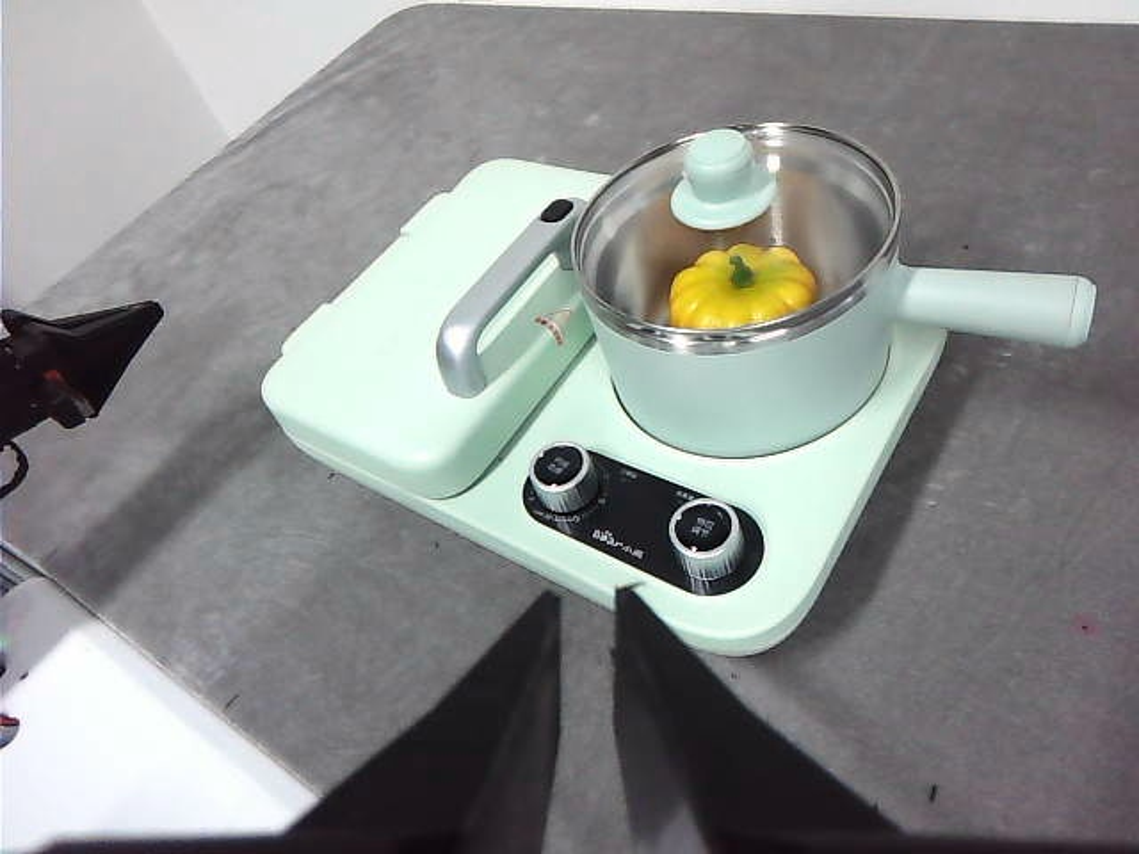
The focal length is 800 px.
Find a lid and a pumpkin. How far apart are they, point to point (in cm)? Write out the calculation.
Lid: pixel (735, 205), depth ≈ 36.8 cm
Pumpkin: pixel (743, 287), depth ≈ 41.7 cm
Difference in the image plane ≈ 3.2 cm
Depth difference = 41.7 − 36.8 = 4.9 cm
Total distance = √(difference in the image plane² + depth difference²) = √(3.2² + 4.9²) = 5.9 cm
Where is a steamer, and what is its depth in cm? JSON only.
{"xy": [757, 367], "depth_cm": 35.8}
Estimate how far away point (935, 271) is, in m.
0.371
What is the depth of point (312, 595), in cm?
49.6
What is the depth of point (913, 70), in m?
0.677
